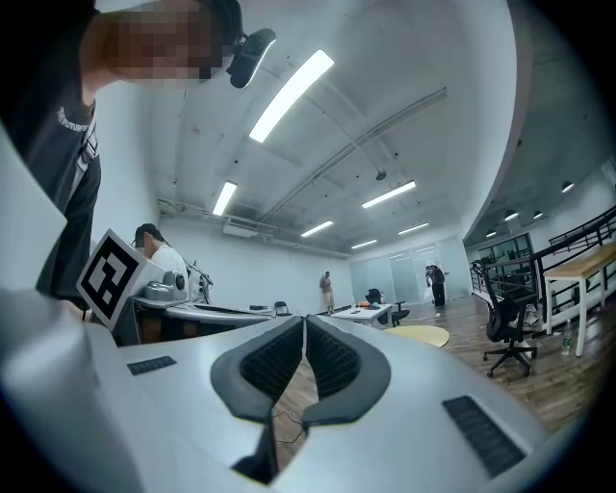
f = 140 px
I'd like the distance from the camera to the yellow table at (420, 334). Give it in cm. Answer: 82.1 centimetres.
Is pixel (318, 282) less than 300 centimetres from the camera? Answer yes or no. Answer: No.
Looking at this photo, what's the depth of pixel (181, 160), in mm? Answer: Roughly 2009 millimetres.
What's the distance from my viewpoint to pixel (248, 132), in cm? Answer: 188.9 centimetres, roughly.
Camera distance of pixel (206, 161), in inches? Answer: That's 86.8 inches.
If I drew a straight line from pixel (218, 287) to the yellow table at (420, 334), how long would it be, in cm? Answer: The distance is about 442.3 centimetres.
